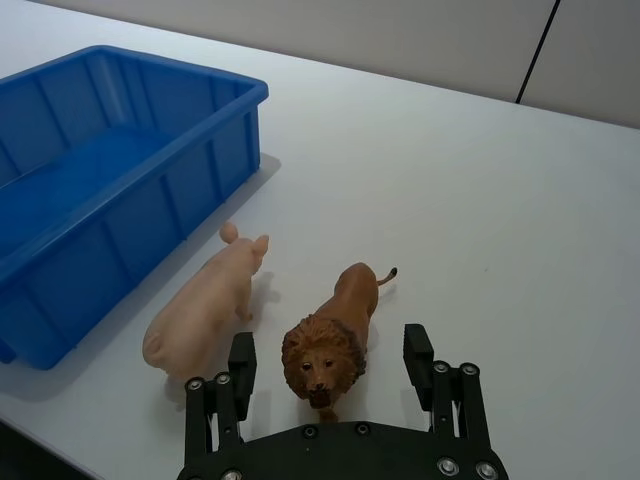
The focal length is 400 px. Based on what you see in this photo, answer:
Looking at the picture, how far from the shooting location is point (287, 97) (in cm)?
44.1

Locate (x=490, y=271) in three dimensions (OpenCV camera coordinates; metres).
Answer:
(0.116, 0.021, 0.264)

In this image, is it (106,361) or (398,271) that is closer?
(106,361)

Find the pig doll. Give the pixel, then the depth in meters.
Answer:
[205,311], 0.177 meters

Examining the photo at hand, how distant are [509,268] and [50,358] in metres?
0.278

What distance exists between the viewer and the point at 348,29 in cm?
48.3

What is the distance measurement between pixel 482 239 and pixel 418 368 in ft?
0.534

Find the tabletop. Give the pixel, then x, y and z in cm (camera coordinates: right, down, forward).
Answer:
[481, 200], at (13.2, -3.2, 31.8)

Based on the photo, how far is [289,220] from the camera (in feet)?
0.974

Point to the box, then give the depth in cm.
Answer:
(215, 161), 27.3 cm

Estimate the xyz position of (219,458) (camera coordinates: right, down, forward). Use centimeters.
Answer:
(-2.7, 6.0, 10.7)

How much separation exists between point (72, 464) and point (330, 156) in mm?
283

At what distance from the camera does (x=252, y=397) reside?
200mm

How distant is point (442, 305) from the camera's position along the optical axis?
244mm

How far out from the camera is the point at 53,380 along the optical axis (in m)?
0.201

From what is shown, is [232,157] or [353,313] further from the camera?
[232,157]

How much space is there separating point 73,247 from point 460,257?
233 millimetres

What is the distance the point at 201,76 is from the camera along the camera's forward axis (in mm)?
313

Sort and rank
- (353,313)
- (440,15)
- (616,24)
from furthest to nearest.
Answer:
(440,15) > (616,24) > (353,313)

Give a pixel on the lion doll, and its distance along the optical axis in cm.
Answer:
(351, 301), 18.2 cm

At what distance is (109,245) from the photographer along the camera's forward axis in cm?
20.9
